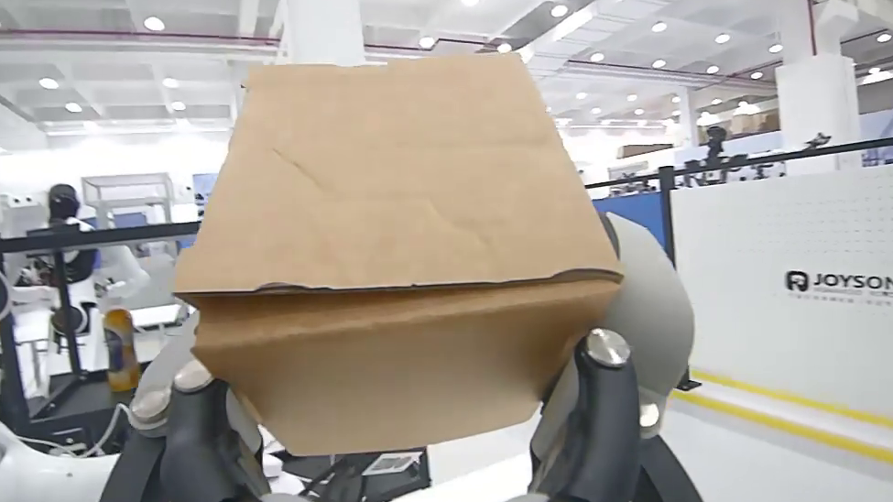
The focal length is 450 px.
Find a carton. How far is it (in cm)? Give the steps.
Location: (392, 212)
Endpoints: (178, 267), (608, 241)
Size in the image = √((608 − 178)² + (267 − 241)²) = 431 px
Physical size ≈ 8.4 cm
Depth = focal length × physical size ÷ size in the image = 450 × 8.4 ÷ 431 = 8.8 cm
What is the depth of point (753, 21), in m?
5.83
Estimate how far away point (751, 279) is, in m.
1.89
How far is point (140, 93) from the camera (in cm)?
527.5
